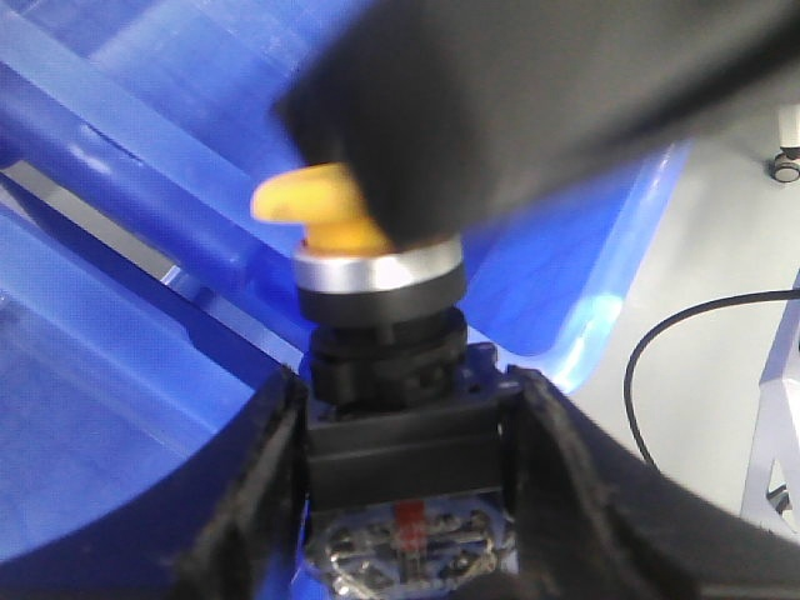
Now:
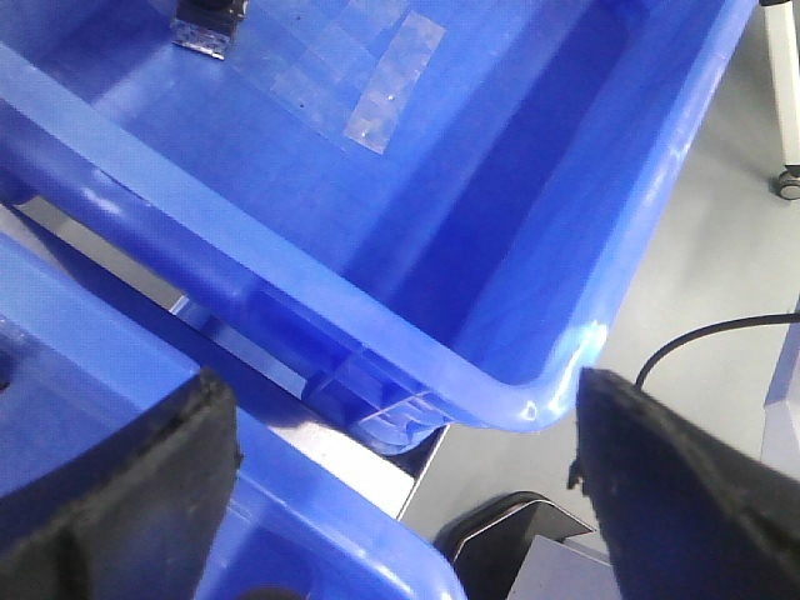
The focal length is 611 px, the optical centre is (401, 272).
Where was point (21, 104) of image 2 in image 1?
[3, 52]
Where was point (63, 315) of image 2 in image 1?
[49, 278]
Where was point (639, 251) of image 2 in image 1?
[654, 221]
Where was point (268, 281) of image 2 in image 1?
[267, 245]
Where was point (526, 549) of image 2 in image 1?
hidden
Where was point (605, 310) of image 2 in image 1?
[620, 281]
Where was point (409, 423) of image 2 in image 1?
hidden
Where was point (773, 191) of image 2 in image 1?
[768, 174]
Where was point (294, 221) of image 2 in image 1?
hidden
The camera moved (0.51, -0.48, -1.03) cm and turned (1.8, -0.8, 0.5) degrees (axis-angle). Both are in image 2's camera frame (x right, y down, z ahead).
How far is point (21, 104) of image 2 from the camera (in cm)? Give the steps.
In image 1: (3, 52)
Lens distortion: small
Corrected for the turn = (3, 52) rotated by (-1.8, 0.8, -0.5) degrees = (17, 79)
Disparity in y = 79 - 104 = -25 px
Pixels from centre = 79 - 272 = -193 px
Depth = (focal length × move down - pixels from centre × move ahead) / disparity = (611 × (-0.48) - (-193) × (-1.03)) / (-25) = (-293.28 - 198.79) / (-25) = -492.07 / (-25) = 19.7 cm
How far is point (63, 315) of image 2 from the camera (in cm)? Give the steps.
In image 1: (49, 278)
Lens distortion: small
Corrected for the turn = (49, 278) rotated by (-1.8, 0.8, -0.5) degrees = (60, 300)
Disparity in y = 300 - 315 = -15 px
Pixels from centre = 300 - 272 = 28 px
Depth = (focal length × move down - pixels from centre × move ahead) / disparity = (611 × (-0.48) - 28 × (-1.03)) / (-15) = (-293.28 - (-28.84)) / (-15) = -264.44 / (-15) = 17.6 cm
